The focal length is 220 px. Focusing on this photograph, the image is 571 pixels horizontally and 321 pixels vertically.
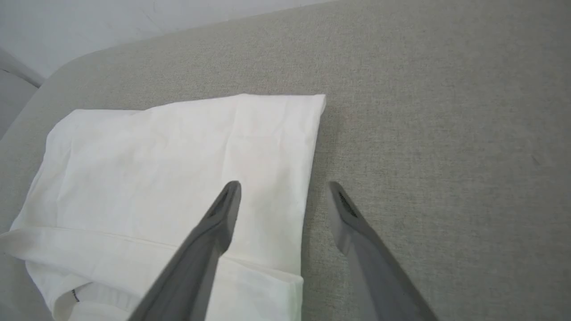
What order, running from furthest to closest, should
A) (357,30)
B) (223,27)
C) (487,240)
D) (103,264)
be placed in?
(223,27) > (357,30) > (103,264) > (487,240)

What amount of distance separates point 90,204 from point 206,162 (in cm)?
15.2

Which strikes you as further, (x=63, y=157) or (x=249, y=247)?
(x=63, y=157)

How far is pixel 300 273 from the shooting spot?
15.9cm

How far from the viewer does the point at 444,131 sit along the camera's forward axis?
173 mm

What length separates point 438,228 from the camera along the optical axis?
0.146 metres

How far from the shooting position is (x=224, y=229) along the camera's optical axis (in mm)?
83

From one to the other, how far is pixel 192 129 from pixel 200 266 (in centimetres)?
17.3

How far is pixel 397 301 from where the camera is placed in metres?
0.056

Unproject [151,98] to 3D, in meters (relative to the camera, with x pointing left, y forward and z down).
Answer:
(0.180, 0.296, -0.083)

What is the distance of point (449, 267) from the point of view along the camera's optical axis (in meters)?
0.137

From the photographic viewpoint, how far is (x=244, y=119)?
0.643ft

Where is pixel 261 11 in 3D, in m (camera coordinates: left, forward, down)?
(0.049, 0.490, -0.335)

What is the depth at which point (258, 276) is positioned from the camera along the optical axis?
14.2cm

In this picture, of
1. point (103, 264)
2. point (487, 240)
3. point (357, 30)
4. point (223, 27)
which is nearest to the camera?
point (487, 240)

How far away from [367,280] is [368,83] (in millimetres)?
195

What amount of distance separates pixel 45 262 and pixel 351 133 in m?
0.340

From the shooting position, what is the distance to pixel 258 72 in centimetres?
26.4

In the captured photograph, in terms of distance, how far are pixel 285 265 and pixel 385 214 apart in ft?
0.263

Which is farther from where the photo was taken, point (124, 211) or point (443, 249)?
point (124, 211)

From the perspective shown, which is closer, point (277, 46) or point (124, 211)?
point (124, 211)

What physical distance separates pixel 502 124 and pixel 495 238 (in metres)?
0.090

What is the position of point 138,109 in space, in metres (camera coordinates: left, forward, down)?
(0.196, 0.293, -0.069)
